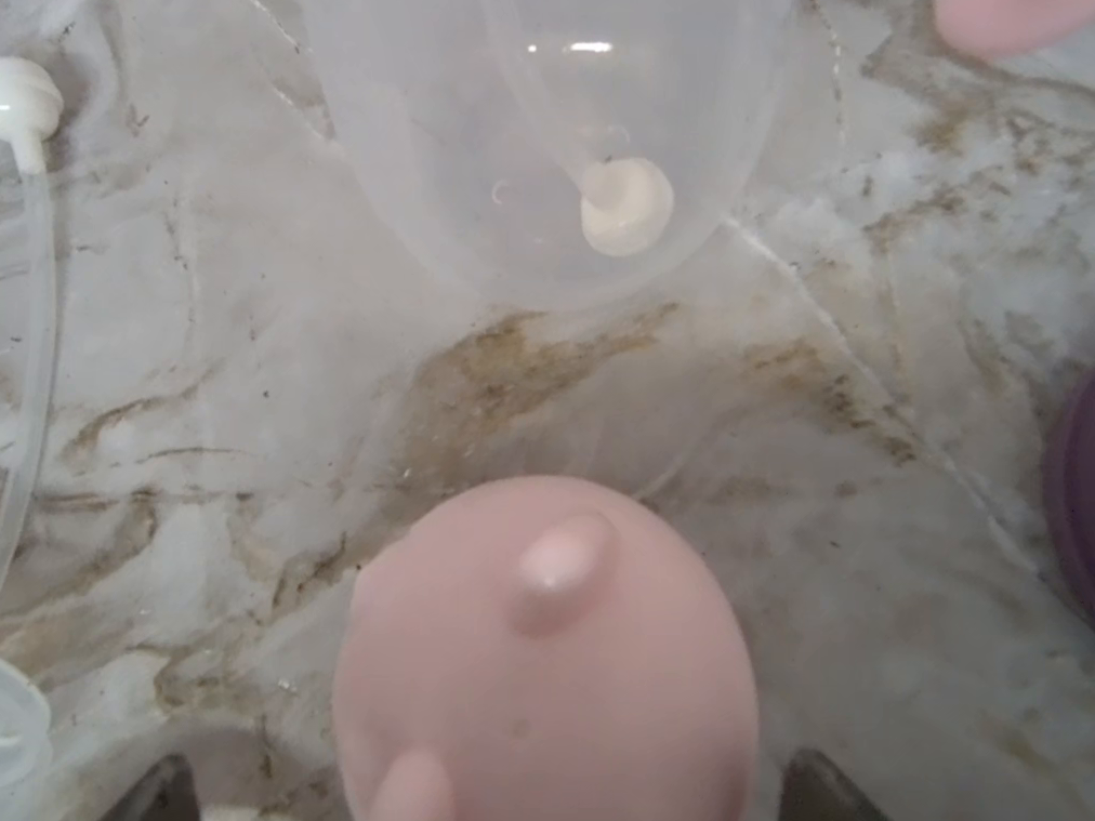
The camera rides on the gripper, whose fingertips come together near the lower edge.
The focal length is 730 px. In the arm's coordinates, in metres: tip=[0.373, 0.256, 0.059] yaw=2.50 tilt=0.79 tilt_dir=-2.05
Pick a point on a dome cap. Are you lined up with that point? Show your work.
Dome cap: pixel (551, 724)
Going straight down, the gripper lands at: (498, 794)
Error right in the image ≈ 0.007 m
Error up in the image ≈ 0.009 m
Image right, in the arm's axes = (cos(yaw), sin(yaw)) = (cos(2.50), sin(2.50)) = (-0.801, 0.598)
Image up, in the arm's axes = (-sin(yaw), cos(yaw)) = (-0.598, -0.801)
Move = error right · image right + error up · image up = 0.007 · (-0.801, 0.598) + 0.009 · (-0.598, -0.801) = (-0.011, -0.003) m
Target = tip + move = (0.373, 0.256) + (-0.011, -0.003) = (0.362, 0.253) m
Length of the move = √((-0.011)² + (-0.003)²) = 0.011 m
Lined up (within 0.02 m)? 0.011 < 0.02, so yes
